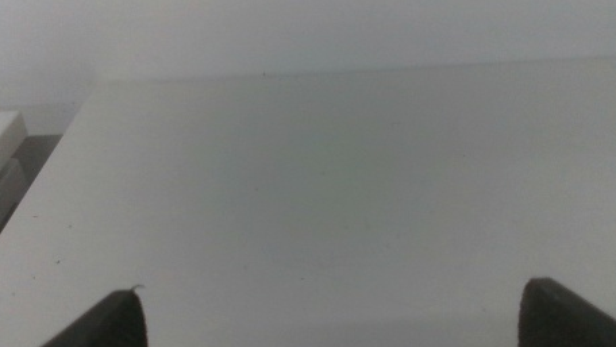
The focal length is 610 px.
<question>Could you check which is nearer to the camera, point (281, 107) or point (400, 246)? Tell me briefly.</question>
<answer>Of point (281, 107) and point (400, 246), the one in front from the camera's view is point (400, 246).</answer>
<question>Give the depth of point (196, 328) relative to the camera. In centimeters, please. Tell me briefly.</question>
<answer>Looking through the camera, point (196, 328) is about 33.7 cm away.</answer>
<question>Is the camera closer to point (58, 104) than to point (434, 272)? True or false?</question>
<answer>False</answer>
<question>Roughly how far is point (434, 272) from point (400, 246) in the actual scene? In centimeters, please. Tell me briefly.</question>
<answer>Measured in 3D, the distance from point (434, 272) to point (400, 246) is 3.0 cm.</answer>
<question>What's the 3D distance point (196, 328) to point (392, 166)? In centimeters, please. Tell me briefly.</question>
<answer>Measured point to point, point (196, 328) and point (392, 166) are 20.4 cm apart.</answer>
